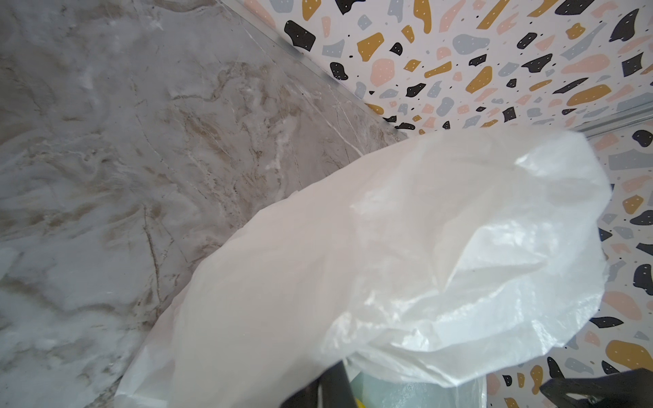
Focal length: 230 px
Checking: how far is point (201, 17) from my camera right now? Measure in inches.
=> 11.7 in
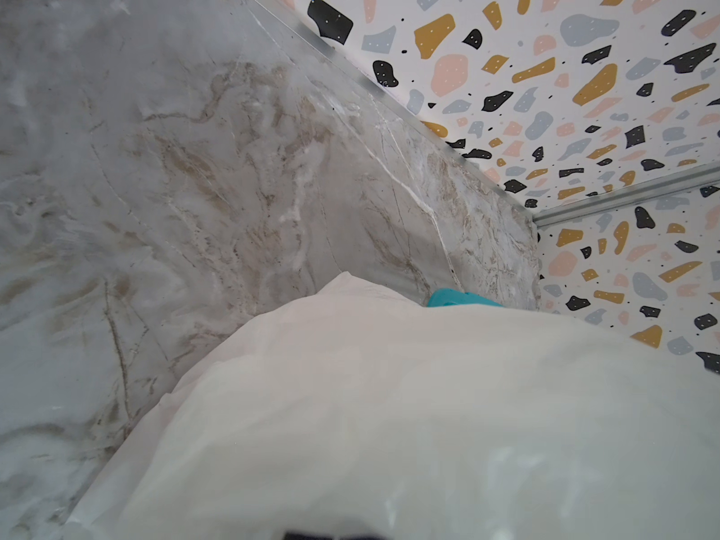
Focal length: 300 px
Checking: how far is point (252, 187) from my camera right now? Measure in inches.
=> 11.1 in
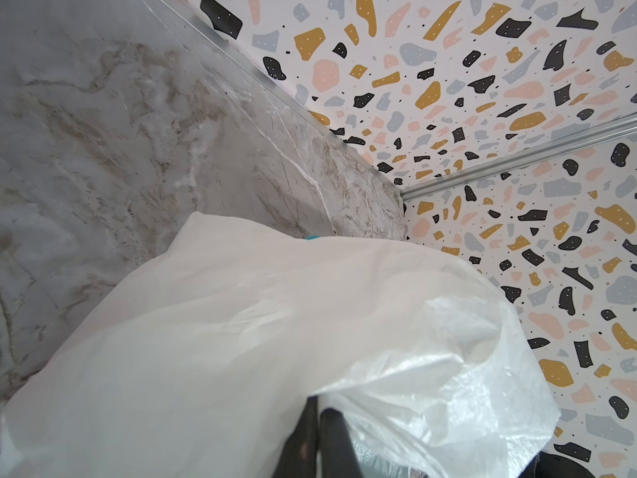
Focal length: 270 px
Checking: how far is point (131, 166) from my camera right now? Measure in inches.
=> 10.9 in
